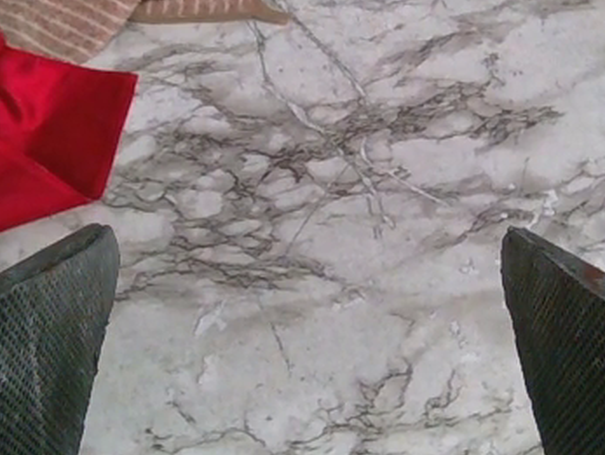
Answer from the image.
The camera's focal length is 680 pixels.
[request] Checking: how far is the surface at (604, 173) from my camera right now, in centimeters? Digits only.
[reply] 44.1
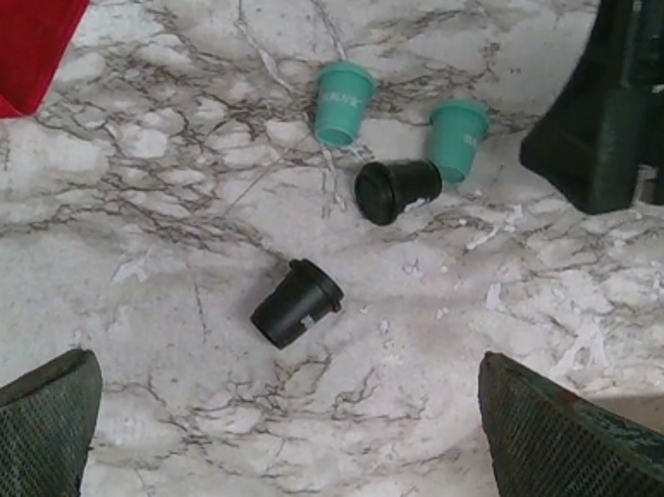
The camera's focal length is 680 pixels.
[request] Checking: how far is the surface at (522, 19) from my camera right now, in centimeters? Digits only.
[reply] 48.4
